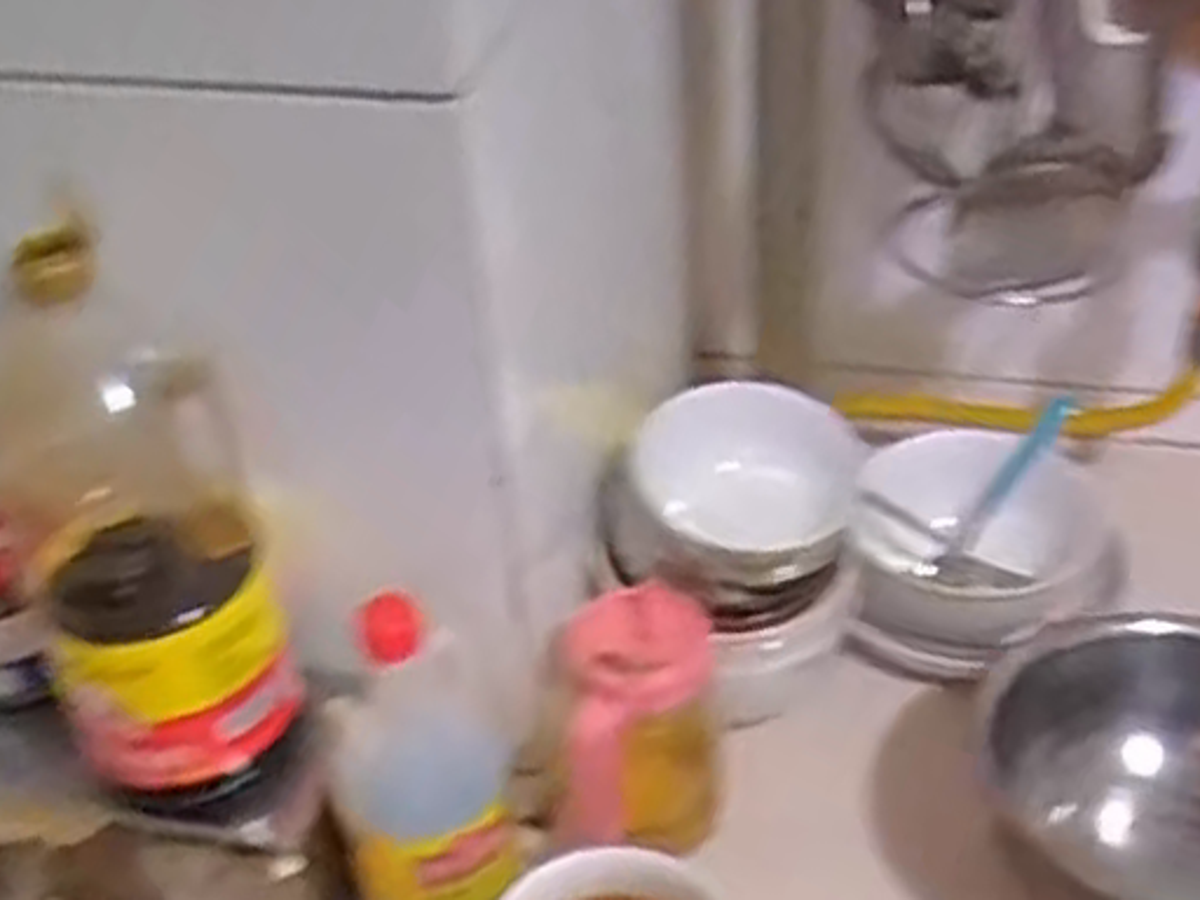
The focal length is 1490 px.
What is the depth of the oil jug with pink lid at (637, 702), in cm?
77.7
